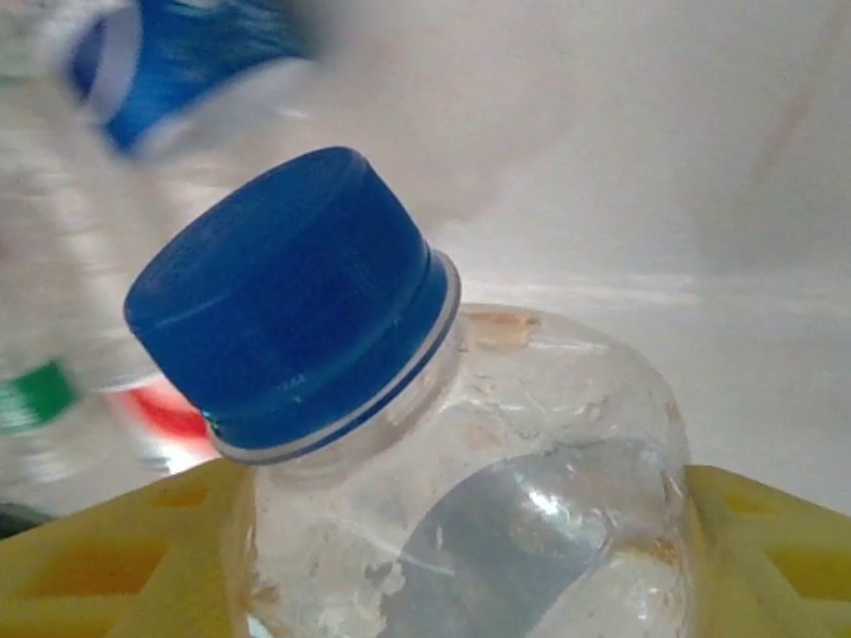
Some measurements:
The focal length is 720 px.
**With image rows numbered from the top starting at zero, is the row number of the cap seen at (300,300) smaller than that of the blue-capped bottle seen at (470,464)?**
yes

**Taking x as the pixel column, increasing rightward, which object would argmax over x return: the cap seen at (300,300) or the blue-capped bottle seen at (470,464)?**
the blue-capped bottle

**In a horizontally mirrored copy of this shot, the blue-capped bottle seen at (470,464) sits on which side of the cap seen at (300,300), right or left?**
left

